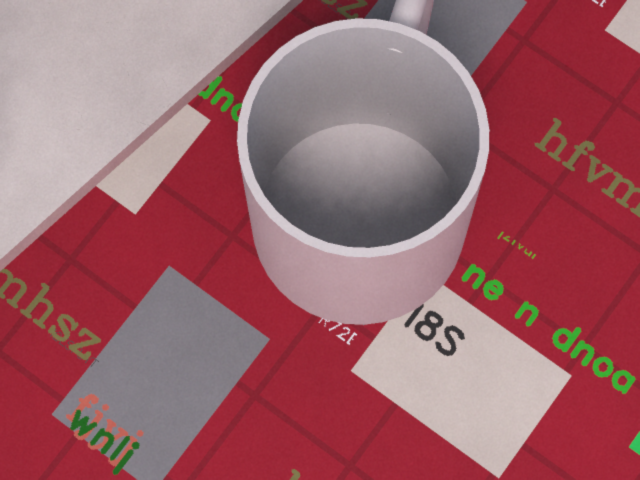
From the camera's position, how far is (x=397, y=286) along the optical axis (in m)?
0.539

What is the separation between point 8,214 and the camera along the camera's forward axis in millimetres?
589

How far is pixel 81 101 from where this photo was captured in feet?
1.968

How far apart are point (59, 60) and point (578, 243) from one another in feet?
0.668

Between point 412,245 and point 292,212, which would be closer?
point 412,245

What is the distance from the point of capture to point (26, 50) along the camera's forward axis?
0.605 m

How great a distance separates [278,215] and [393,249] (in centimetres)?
3.7

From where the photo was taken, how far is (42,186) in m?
0.591

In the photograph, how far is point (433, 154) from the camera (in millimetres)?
598

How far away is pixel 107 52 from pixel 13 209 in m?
0.069

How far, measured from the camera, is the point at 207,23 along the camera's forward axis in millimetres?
608

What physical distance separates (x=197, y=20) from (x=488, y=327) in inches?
6.21

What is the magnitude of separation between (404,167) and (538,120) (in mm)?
54

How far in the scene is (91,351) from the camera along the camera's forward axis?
0.585 metres

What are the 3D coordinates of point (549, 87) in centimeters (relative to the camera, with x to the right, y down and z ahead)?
(8.6, -5.7, 61.1)

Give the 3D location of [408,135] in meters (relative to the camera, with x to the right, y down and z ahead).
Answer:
(0.033, -0.039, 0.600)

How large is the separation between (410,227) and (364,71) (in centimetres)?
6.9

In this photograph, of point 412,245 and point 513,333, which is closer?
point 412,245

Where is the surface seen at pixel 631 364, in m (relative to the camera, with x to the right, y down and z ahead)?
(0.112, 0.045, 0.582)

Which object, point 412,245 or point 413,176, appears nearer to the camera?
point 412,245

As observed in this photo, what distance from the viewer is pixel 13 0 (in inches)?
24.05
